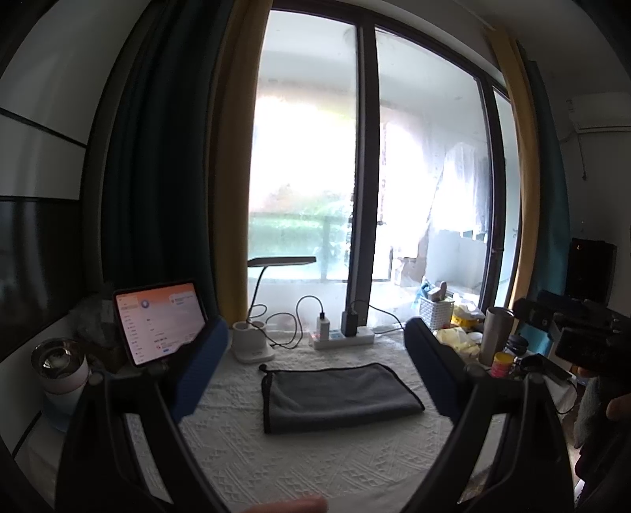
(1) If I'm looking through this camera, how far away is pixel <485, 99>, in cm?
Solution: 93.8
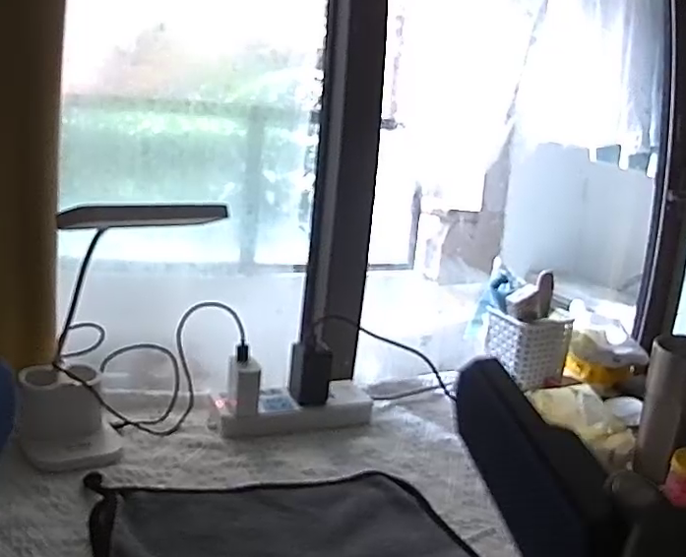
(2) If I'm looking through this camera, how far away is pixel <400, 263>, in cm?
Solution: 94.9
